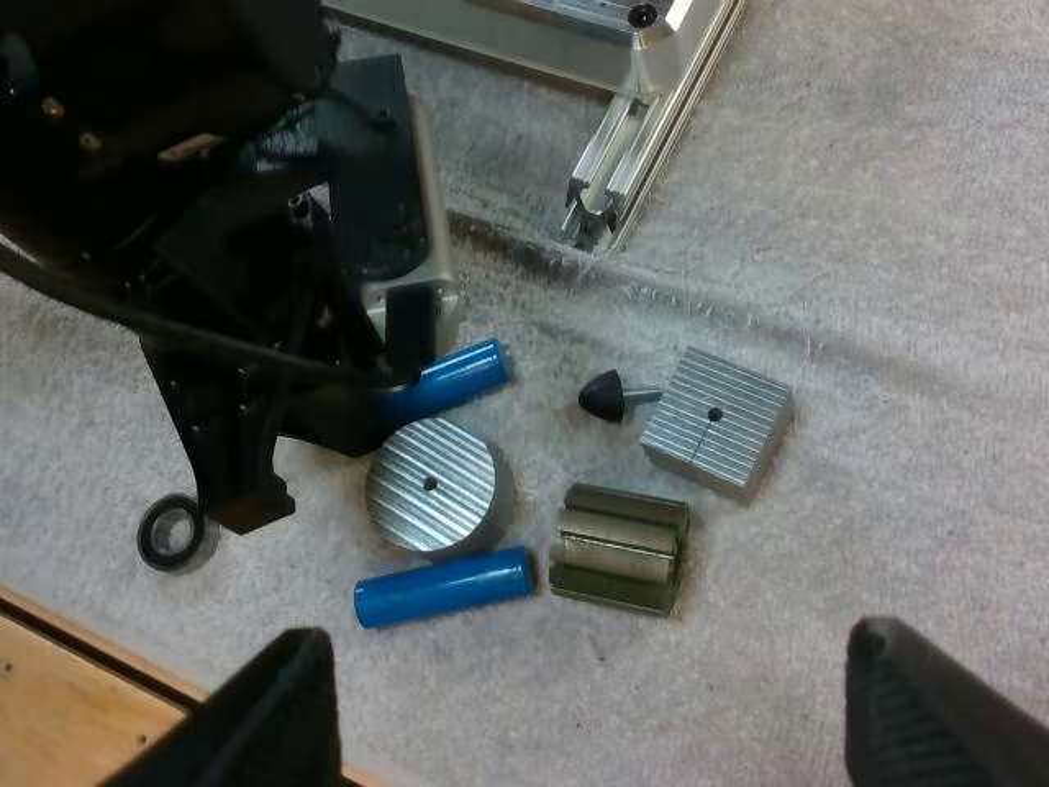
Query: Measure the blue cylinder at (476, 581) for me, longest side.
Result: 6.5 centimeters
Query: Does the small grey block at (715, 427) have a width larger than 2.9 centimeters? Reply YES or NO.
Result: YES
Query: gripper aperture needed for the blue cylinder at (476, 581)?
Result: 1.7 centimeters
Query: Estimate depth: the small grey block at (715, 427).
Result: 33.9 centimeters
